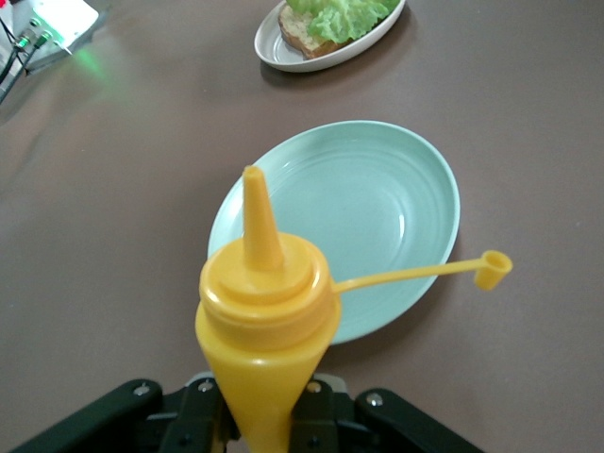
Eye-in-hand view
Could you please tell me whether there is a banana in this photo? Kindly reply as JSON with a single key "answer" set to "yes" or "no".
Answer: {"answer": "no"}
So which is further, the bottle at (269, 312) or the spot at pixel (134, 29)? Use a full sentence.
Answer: In this photo, of the bottle at (269, 312) and the spot at pixel (134, 29), the more distant one is the spot at pixel (134, 29).
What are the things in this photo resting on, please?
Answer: A plain brownish-grey tabletop
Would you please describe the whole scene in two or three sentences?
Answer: A black gripper holds a yellow squeeze bottle with a pointed nozzle and an attached cap, in front of an empty mint-green plate. Behind it, a white dish holds a slice of bread topped with green lettuce. Part of a white device with cables and a green light is visible at the upper left, and everything is set on a plain brownish-grey surface.
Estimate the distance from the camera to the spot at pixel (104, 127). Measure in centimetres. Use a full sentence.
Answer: Looking through the camera, the spot at pixel (104, 127) is about 57.1 cm away.
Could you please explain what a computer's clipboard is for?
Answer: It temporarily holds text or other data that you have copied or cut so that you can paste it elsewhere.
